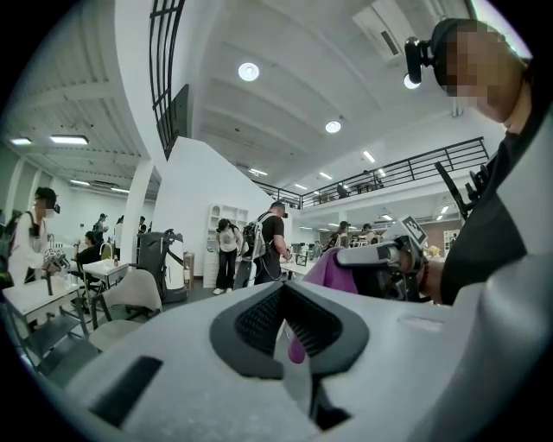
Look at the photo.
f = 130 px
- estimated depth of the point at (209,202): 11.0 ft
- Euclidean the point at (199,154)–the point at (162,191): 5.0 ft
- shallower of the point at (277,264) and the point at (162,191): the point at (277,264)
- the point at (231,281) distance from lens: 8.9 ft
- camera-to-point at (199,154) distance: 11.1 ft
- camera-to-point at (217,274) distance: 9.0 ft
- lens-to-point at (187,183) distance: 10.3 ft
